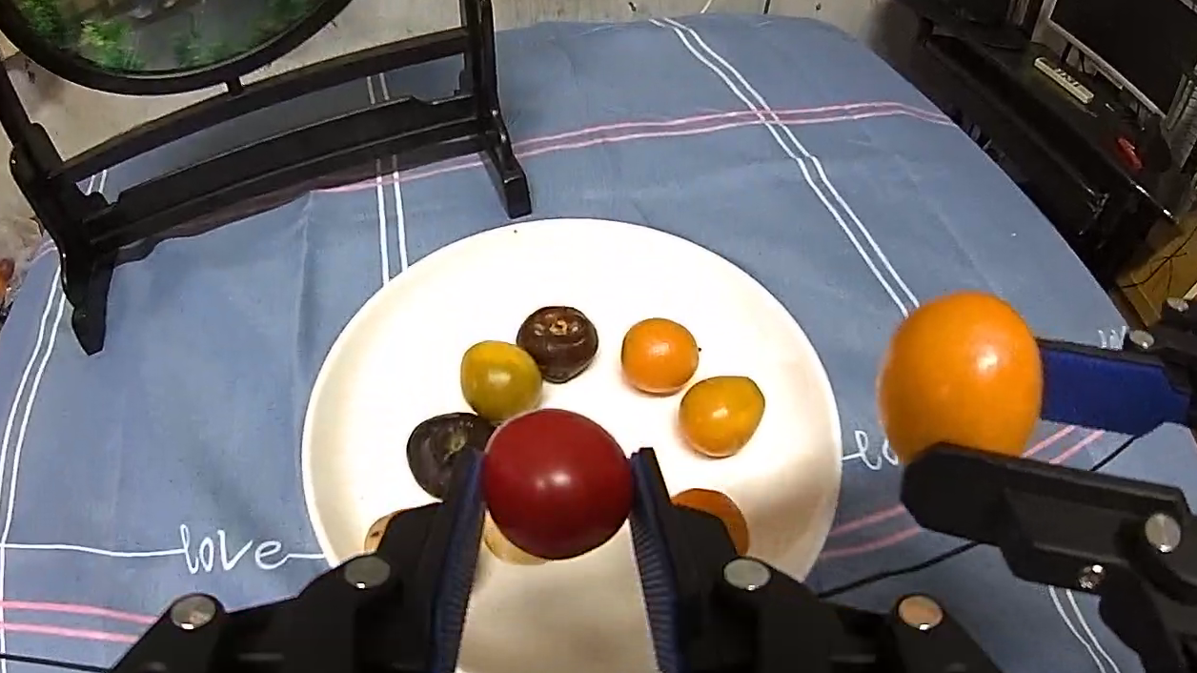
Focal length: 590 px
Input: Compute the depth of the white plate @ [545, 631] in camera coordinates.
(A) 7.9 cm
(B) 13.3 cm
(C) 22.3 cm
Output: (C) 22.3 cm
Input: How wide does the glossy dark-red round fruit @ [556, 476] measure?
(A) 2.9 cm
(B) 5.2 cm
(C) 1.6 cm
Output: (A) 2.9 cm
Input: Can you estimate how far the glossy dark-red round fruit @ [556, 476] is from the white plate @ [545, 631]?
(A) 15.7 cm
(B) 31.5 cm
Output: (A) 15.7 cm
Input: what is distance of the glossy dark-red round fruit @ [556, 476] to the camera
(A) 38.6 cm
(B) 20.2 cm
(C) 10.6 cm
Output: (C) 10.6 cm
